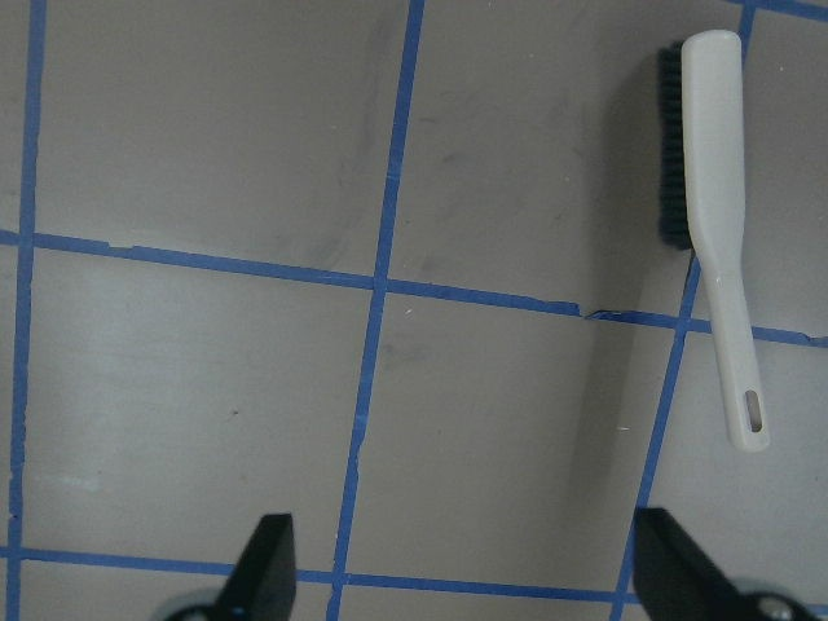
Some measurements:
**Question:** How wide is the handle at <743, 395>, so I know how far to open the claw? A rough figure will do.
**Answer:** 1in

